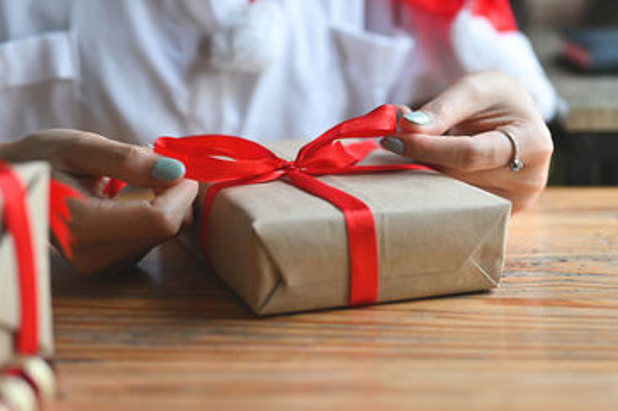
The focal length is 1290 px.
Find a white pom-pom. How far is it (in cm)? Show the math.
Pixel: (250, 38)
Endpoints: (214, 65), (282, 12)
Size in the image = sqrt((282 - 214)^2 + (65 - 12)^2) = 86 px
Real size: about 6.4 cm
Distance from the camera = focal length * real size / size in the image = 1290 * 6.4 / 86 = 96.0 cm
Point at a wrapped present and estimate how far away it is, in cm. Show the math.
Pixel: (338, 221)
Endpoints: (155, 146), (501, 245)
Size in the image = sqrt((501 - 155)^2 + (245 - 146)^2) = 360 px
Real size: about 19.2 cm
Distance from the camera = focal length * real size / size in the image = 1290 * 19.2 / 360 = 68.8 cm
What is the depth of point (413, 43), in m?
1.06
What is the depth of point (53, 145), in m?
0.72
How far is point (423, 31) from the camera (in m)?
1.06
